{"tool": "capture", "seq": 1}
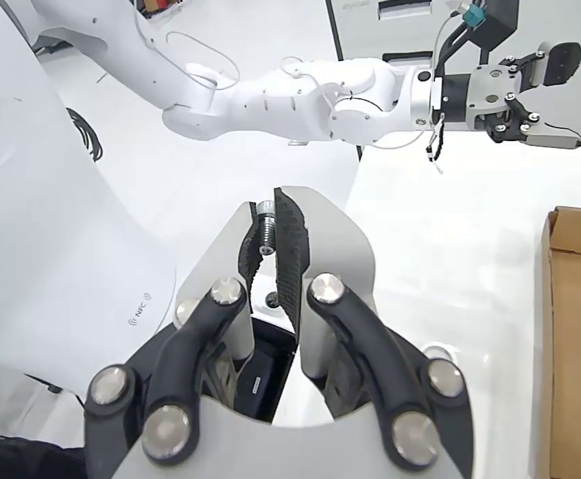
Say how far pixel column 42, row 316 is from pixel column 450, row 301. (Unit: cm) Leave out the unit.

47.6

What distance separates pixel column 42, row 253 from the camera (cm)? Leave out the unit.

29.2

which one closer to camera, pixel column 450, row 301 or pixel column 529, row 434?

pixel column 529, row 434

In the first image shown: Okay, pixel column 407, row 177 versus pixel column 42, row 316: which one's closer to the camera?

pixel column 42, row 316

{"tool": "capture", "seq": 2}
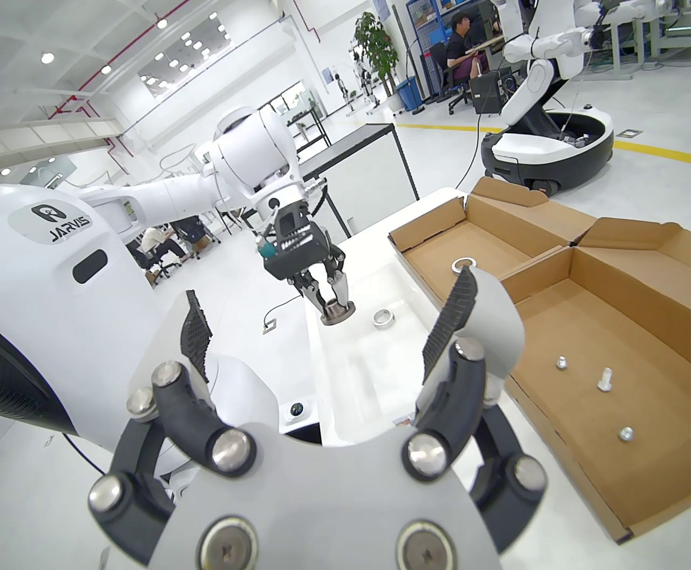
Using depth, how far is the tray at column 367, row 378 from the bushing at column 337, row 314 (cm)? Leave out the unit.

18.0

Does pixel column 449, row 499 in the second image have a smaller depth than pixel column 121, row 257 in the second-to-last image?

Yes

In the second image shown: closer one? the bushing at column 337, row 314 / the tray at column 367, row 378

bushing

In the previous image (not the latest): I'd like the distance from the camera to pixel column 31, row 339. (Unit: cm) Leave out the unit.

31.3

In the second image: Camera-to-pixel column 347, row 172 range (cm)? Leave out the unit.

107.8

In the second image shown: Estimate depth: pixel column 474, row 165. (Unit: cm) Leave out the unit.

236.9

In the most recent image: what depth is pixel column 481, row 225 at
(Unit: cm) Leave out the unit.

63.0

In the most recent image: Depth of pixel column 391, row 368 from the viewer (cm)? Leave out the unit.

47.2

